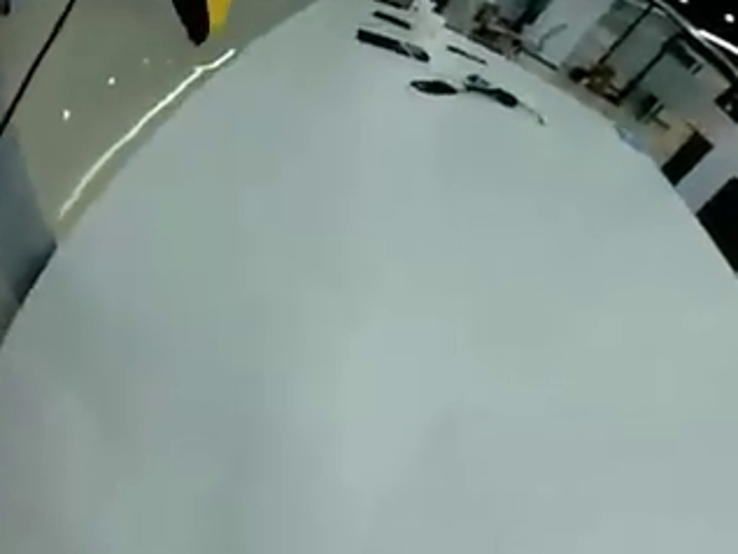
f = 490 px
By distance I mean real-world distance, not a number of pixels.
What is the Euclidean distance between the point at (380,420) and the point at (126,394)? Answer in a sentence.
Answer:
The 3D distance between the point at (380,420) and the point at (126,394) comes to 15.7 centimetres.
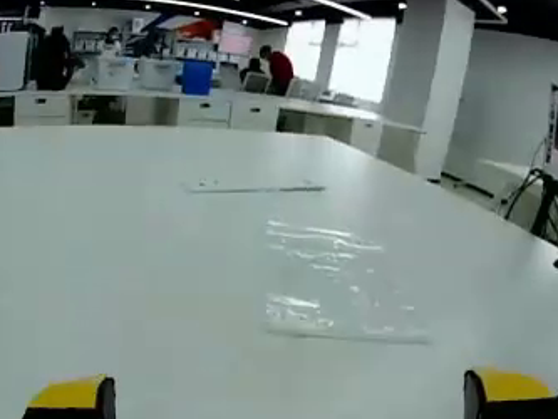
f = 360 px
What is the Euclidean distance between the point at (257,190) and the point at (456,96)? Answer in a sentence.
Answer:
The 3D distance between the point at (257,190) and the point at (456,96) comes to 441.4 centimetres.
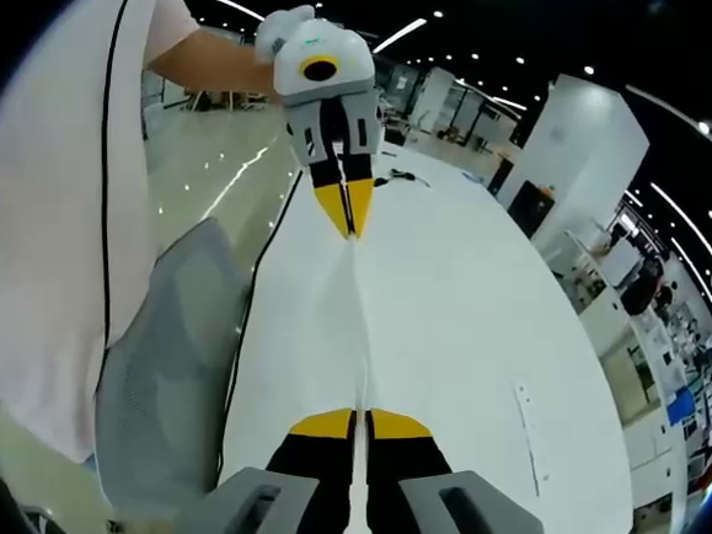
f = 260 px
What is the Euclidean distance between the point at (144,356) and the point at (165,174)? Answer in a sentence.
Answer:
The 3D distance between the point at (144,356) and the point at (165,174) comes to 313.9 centimetres.
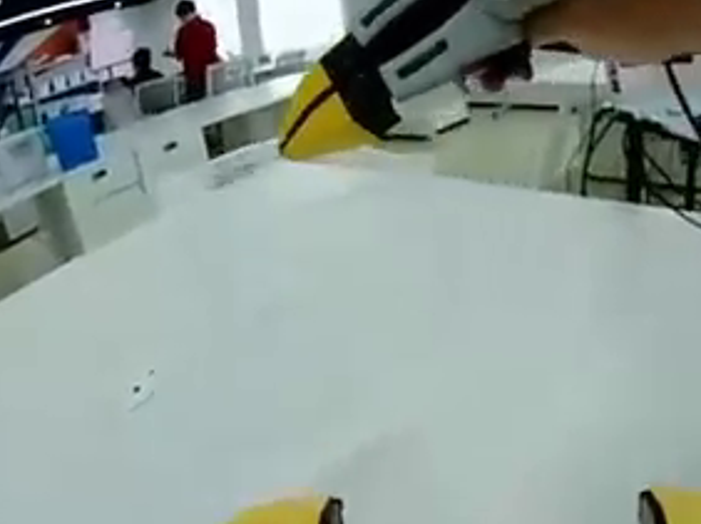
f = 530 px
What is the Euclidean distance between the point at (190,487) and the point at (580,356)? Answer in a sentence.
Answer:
The 3D distance between the point at (190,487) and the point at (580,356) comes to 39.5 centimetres.
